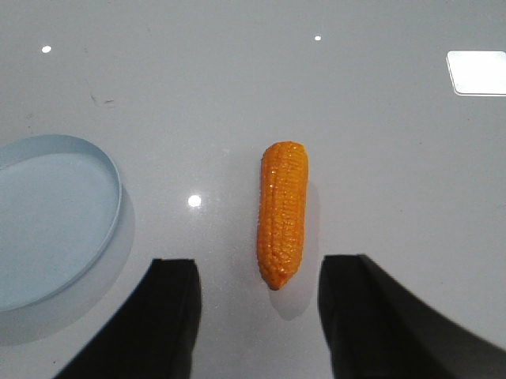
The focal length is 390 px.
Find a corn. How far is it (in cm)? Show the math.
Position in the image: (283, 181)
Edges: (277, 289), (286, 141)
Span in pixels = sqrt((286 - 277)^2 + (289 - 141)^2) = 148 px
Real span: about 13.4 cm
Depth = focal length * real span / span in pixels = 390 * 13.4 / 148 = 35.3 cm
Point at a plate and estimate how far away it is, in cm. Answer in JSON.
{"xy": [60, 185], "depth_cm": 39.9}
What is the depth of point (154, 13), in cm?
55.5
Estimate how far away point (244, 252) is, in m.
0.348
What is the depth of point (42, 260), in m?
0.355
